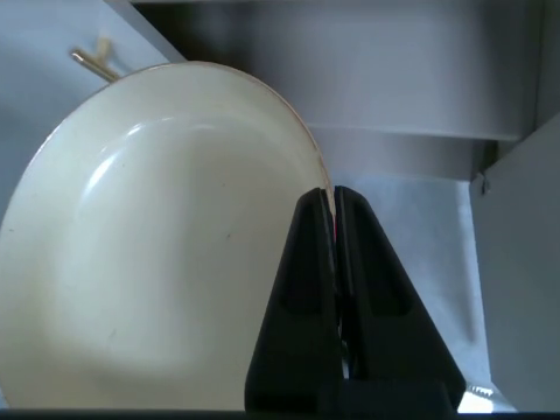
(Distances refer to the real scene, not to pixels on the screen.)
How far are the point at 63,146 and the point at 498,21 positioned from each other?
22.48 inches

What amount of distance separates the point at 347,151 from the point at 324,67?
0.941ft

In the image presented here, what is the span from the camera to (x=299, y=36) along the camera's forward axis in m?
0.581

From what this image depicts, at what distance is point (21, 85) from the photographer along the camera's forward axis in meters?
0.438

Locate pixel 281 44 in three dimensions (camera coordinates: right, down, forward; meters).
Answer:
(0.004, -0.255, 0.586)

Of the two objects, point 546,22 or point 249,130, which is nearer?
point 249,130

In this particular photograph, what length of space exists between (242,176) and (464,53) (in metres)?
0.491

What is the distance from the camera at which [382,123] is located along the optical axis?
0.534 metres

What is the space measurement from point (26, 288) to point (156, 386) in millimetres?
68

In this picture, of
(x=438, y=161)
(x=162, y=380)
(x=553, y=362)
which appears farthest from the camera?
(x=438, y=161)

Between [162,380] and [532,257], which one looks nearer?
[162,380]

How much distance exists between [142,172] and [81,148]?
27 millimetres

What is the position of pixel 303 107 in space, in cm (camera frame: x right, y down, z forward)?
(3.7, -15.2, 56.6)

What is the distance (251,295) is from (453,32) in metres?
0.532

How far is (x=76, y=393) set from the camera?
155 mm

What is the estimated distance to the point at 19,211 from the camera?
6.44 inches

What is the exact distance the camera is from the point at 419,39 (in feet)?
1.750

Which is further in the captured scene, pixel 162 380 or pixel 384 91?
pixel 384 91

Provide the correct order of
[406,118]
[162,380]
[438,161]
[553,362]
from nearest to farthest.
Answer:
[162,380] → [553,362] → [406,118] → [438,161]

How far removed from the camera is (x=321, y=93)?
562 mm

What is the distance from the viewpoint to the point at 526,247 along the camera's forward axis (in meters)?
0.471

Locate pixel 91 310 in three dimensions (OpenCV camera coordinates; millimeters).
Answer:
(-81, 44, 169)

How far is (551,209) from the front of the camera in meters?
0.391
